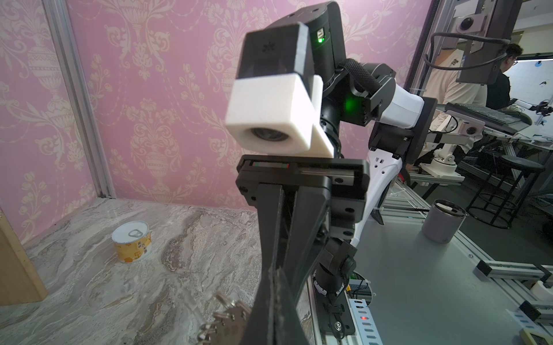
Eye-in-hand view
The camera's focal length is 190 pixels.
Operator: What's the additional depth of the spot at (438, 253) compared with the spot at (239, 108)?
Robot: 0.513 m
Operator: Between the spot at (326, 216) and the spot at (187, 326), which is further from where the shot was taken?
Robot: the spot at (187, 326)
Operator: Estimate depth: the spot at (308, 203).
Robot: 0.128 m
